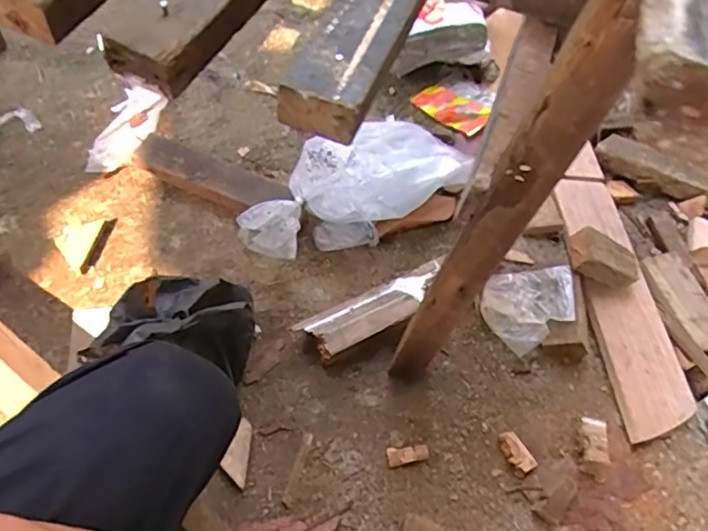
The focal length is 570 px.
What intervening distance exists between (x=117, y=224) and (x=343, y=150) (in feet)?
1.13

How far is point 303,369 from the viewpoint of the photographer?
0.74 m

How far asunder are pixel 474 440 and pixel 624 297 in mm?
326

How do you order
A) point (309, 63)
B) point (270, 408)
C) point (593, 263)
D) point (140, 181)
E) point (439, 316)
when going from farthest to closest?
point (140, 181) → point (593, 263) → point (270, 408) → point (439, 316) → point (309, 63)

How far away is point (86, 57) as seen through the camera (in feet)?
3.41

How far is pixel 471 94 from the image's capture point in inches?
42.96

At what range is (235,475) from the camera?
2.109 feet

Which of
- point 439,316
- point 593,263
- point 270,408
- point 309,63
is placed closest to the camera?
point 309,63

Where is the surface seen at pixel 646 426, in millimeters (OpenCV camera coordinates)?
(381, 210, 741)

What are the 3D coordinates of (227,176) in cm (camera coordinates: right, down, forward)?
(-19.4, -13.7, 87.7)

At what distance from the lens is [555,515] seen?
666 mm

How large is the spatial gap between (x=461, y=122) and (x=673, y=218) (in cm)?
40.1

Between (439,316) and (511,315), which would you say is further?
(511,315)

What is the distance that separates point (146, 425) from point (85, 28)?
2.514ft

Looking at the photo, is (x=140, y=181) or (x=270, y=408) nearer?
(x=270, y=408)

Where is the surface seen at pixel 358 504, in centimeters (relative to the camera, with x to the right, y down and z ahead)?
(0.5, 27.6, 65.8)

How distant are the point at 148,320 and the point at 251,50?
27.43 inches

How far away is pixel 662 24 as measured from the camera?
0.540 feet

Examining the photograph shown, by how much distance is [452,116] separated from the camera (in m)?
1.08

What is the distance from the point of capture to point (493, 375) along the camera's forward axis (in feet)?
2.54

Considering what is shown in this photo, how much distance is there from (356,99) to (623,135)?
86.2cm

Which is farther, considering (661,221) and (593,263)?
(661,221)

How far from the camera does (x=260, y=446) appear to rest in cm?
67.8
